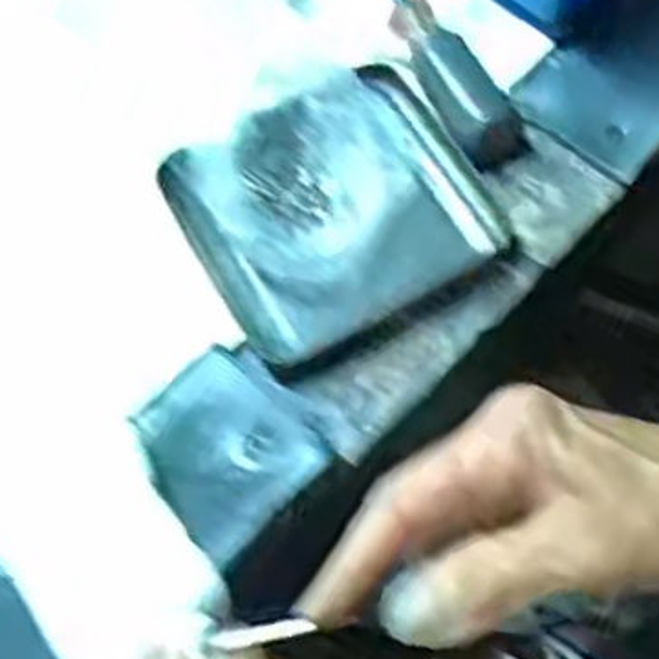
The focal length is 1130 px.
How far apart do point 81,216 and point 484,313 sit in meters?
0.165

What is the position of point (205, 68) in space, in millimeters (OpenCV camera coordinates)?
(-48, -103, 448)

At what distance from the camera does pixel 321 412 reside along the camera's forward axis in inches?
14.37

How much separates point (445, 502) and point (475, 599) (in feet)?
0.087

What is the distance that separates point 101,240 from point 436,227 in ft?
0.447

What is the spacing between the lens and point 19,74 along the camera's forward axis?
0.451 m

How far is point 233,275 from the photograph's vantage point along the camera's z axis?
38.2cm

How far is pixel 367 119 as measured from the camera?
39.3 cm

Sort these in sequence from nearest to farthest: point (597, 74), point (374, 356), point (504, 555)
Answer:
1. point (504, 555)
2. point (374, 356)
3. point (597, 74)

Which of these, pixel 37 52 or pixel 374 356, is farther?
pixel 37 52

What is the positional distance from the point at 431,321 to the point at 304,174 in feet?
0.236

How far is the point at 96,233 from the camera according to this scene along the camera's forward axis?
17.46 inches

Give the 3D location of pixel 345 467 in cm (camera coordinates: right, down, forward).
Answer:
(0.5, 4.3, 35.3)

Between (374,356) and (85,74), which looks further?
(85,74)

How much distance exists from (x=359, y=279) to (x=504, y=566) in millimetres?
126

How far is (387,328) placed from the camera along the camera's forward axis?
0.379 m

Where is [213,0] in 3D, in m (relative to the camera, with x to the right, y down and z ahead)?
(-0.046, -0.131, 0.452)

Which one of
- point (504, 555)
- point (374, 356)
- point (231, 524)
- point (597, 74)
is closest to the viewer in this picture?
point (504, 555)

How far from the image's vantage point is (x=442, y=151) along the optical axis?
0.398 m

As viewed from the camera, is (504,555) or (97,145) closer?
(504,555)

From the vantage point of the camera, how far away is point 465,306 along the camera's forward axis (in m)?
0.380

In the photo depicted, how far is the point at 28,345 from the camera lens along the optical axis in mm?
439

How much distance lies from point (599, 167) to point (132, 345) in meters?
0.190
